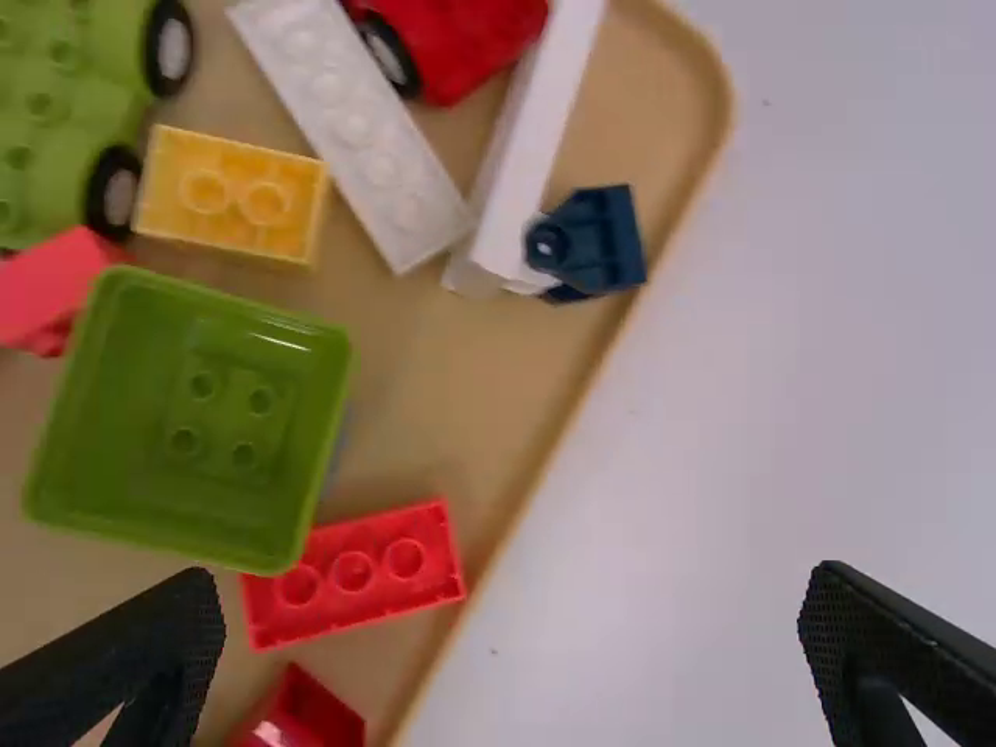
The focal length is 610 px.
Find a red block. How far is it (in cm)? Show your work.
Pixel: (355, 573)
Endpoints: (242, 601), (457, 547)
Apparent size = √((457 − 242)² + (601 − 547)²) = 222 px
Real size ≈ 6.5 cm
Depth = focal length × real size ÷ apparent size = 610 × 6.5 ÷ 222 = 17.9 cm
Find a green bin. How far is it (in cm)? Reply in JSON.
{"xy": [187, 420], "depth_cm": 15.9}
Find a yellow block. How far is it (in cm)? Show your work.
Pixel: (234, 196)
Endpoints: (143, 178), (323, 214)
Apparent size = √((323 − 143)² + (214 − 178)²) = 184 px
Real size ≈ 5.0 cm
Depth = focal length × real size ÷ apparent size = 610 × 5.0 ÷ 184 = 16.6 cm
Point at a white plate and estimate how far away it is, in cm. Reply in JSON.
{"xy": [355, 128], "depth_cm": 19.2}
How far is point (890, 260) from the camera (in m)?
0.251
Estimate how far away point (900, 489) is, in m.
0.244
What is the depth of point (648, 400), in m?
0.225
